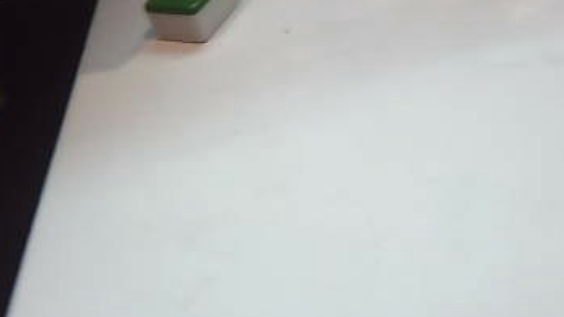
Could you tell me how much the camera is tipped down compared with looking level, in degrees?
42
